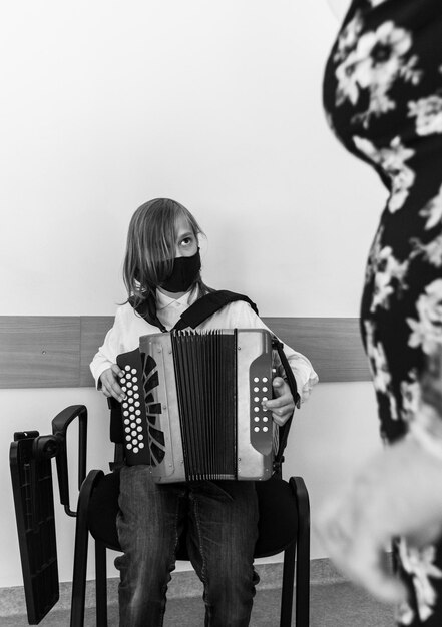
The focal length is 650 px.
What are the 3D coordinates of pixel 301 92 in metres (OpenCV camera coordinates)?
(0.28, -0.76, 2.23)

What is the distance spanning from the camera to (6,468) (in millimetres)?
1994

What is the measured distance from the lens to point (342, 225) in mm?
2311

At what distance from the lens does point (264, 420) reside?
1521mm

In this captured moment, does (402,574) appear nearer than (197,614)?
Yes

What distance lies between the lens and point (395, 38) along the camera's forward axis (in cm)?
52

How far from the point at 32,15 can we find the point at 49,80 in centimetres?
20

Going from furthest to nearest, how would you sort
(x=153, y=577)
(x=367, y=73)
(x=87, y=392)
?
(x=87, y=392), (x=153, y=577), (x=367, y=73)

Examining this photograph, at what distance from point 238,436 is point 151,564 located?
1.13ft

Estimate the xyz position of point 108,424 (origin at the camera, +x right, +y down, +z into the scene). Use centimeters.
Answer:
(-36, 35, 205)

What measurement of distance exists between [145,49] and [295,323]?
102cm

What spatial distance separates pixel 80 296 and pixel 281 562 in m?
1.13

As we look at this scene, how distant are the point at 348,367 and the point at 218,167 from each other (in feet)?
2.70

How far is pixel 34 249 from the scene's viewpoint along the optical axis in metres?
2.01

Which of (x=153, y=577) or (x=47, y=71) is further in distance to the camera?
(x=47, y=71)

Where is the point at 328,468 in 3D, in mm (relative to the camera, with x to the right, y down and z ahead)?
(378, 546, 2283)

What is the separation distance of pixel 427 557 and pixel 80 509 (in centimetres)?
123

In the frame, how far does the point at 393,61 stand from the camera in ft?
1.71

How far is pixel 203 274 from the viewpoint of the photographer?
2.16 metres

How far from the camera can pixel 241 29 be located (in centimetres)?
216

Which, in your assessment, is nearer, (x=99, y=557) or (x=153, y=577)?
(x=153, y=577)

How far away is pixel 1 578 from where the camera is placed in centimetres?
199

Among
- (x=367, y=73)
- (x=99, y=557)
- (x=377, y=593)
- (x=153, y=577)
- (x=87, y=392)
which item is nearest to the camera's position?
(x=377, y=593)
